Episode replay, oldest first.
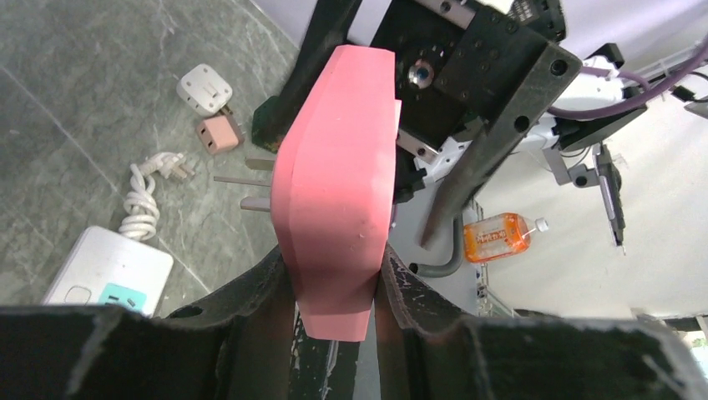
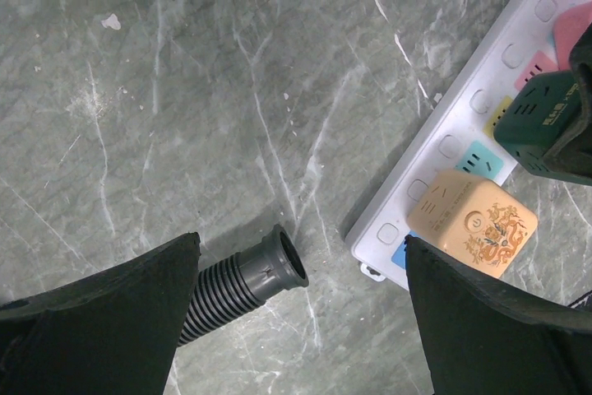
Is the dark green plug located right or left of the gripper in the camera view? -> Right.
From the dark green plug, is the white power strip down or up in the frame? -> Up.
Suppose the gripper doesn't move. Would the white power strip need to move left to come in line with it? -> Yes.
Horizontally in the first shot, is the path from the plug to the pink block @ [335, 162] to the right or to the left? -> Right.
